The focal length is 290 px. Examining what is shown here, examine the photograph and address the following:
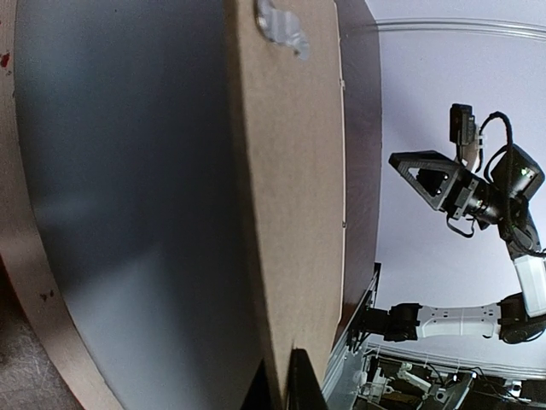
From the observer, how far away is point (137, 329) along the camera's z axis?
12.3 centimetres

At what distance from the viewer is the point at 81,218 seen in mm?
96

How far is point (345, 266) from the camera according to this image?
0.468m

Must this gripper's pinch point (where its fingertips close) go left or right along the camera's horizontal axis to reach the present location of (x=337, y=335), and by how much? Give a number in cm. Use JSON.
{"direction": "right", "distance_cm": 10.1}

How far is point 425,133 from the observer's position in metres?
0.704

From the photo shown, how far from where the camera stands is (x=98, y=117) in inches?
3.80

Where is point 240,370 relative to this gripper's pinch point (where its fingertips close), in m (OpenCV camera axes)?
(-0.033, 0.073, 0.113)

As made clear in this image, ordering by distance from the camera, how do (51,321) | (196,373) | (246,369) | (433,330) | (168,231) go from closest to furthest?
(51,321) < (168,231) < (196,373) < (246,369) < (433,330)

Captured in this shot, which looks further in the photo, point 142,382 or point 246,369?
point 246,369

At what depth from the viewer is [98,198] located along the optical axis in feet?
0.334

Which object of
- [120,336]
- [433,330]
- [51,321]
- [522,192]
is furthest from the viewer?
[433,330]

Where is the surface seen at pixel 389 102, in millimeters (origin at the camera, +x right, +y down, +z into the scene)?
(308, -311, 730)

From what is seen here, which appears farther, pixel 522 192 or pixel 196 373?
pixel 522 192

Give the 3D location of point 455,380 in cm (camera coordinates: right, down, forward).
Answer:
(60.4, 57.5, 75.2)

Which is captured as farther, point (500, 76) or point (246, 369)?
point (500, 76)

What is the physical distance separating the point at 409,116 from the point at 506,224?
0.477m

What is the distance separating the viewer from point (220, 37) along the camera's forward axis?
0.498 ft

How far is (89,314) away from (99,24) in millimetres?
123

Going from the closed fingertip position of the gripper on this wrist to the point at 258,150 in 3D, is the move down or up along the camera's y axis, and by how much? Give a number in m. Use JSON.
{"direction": "up", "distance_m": 0.067}

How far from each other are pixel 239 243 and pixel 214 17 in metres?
0.148

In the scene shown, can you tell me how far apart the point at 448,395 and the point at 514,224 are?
0.848 meters

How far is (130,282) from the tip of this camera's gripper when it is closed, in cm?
7.8

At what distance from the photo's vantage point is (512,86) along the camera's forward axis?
550mm

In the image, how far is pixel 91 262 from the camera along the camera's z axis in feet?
0.330

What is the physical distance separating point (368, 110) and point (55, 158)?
0.542 m

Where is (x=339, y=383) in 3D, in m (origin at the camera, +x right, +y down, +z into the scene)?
(0.134, 0.387, 0.567)

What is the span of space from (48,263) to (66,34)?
0.088m
